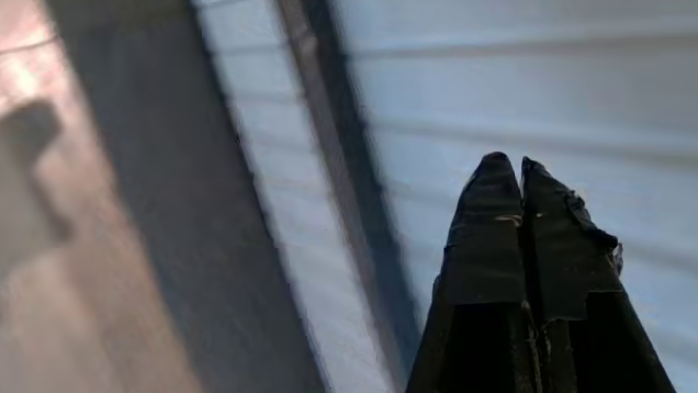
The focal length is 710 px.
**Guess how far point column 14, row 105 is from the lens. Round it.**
About 42 cm

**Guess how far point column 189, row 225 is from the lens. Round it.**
About 48 cm

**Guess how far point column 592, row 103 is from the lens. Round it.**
About 14 cm

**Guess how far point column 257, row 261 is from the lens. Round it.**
About 50 cm

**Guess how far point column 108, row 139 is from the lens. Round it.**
About 45 cm

